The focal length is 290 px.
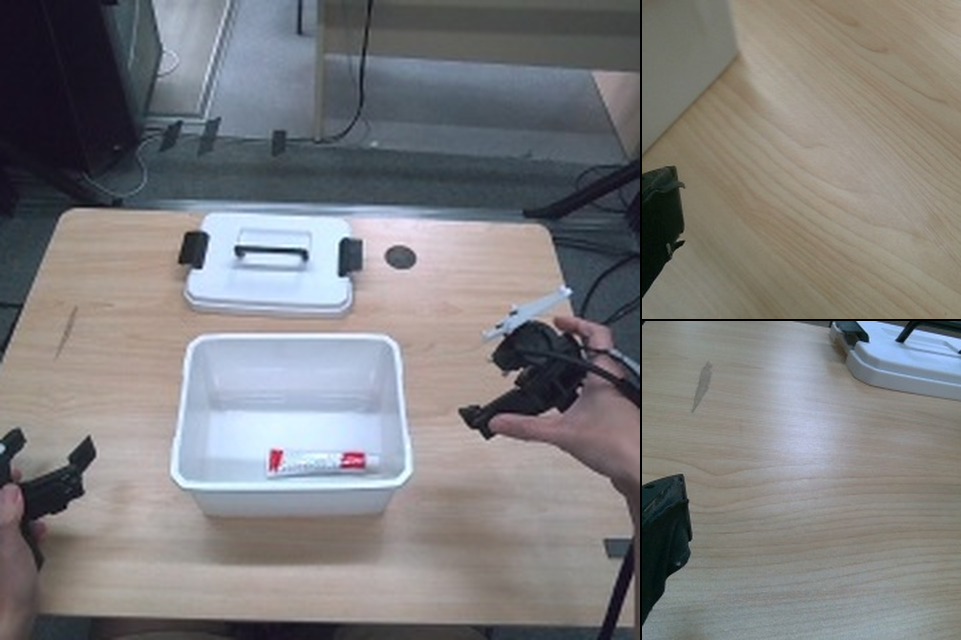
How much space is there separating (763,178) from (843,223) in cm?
6.9

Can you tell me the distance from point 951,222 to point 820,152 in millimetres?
114

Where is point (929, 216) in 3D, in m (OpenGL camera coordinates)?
(0.099, -0.043, -0.222)

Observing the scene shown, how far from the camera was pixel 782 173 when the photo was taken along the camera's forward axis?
0.219 metres

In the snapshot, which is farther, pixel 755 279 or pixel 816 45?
pixel 816 45

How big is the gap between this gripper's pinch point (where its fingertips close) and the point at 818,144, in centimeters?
11.3

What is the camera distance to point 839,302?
0.684 ft

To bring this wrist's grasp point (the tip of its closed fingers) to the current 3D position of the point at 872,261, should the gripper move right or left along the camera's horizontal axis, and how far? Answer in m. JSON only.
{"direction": "right", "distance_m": 0.045}

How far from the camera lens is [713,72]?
21.0 cm

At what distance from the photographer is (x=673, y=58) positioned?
16.1 cm

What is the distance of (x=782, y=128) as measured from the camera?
0.735ft

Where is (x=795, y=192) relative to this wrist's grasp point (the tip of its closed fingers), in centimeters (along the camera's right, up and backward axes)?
(-1.3, -1.8, -10.5)

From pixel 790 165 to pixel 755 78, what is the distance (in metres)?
0.074

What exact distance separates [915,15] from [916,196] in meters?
0.154

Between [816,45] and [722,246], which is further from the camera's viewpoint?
[816,45]

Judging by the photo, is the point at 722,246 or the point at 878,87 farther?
the point at 878,87

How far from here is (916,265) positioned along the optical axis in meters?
0.216

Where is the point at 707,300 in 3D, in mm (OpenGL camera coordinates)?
(-66, -100, -202)

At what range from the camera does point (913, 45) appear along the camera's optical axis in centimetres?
24.2

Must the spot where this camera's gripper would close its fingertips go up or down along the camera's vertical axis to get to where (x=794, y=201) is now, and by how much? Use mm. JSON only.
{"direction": "down", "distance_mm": 25}

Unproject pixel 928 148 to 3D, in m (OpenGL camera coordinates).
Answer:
(0.101, 0.009, -0.230)

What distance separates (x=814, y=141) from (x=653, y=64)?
0.394ft

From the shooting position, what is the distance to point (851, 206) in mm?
219

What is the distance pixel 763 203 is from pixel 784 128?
0.060m

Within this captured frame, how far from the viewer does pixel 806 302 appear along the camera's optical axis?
207mm
